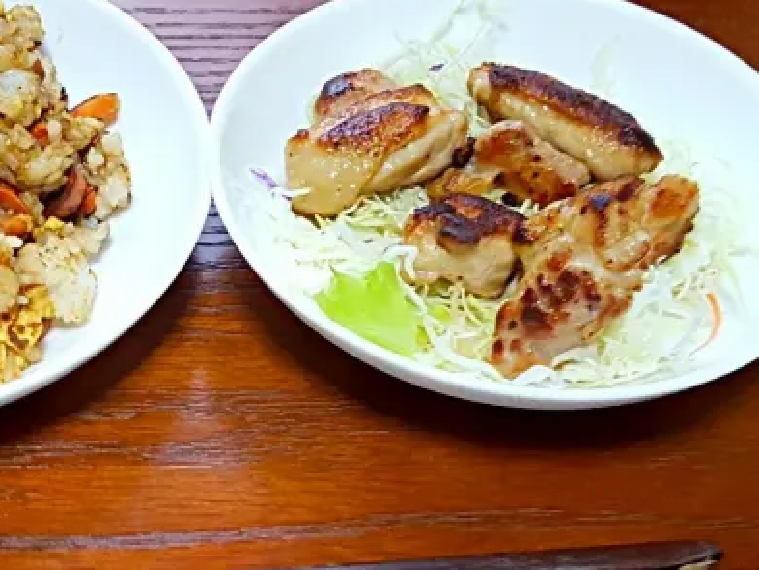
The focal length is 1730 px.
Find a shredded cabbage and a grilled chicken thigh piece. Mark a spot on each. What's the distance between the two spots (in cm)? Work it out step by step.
Shredded cabbage: pixel (474, 317), depth ≈ 46.2 cm
Grilled chicken thigh piece: pixel (588, 265), depth ≈ 45.1 cm
Difference across the image ≈ 3.1 cm
Depth difference = 46.2 - 45.1 = 1.1 cm
Straight-line distance = √(difference across the image² + depth difference²) = √(3.1² + 1.1²) = 3.3 cm
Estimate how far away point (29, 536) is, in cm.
40.8
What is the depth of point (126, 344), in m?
0.453
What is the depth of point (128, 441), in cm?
43.1
